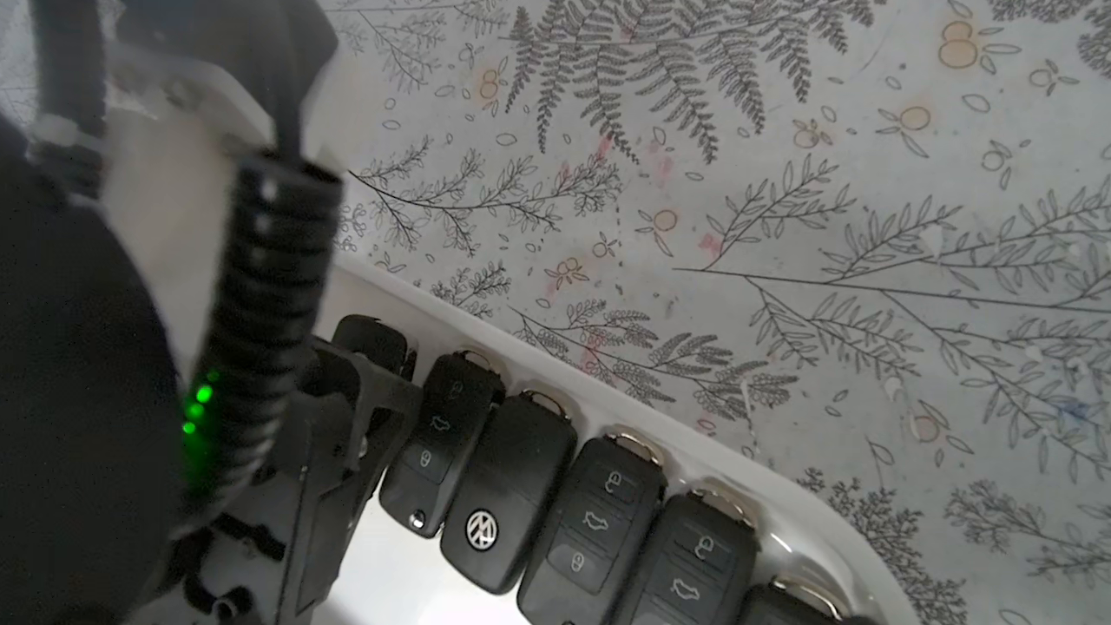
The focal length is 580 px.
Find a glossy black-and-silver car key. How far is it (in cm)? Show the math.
Location: (529, 440)
Opposite edges: (464, 469), (546, 506)
Size in pixels = √((546 − 464)² + (506 − 469)²) = 90 px
True size ≈ 3.4 cm
Distance = focal length × true size / size in pixels = 580 × 3.4 / 90 = 21.9 cm
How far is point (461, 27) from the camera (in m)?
0.285
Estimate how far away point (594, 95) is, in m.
0.249
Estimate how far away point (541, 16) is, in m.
0.267
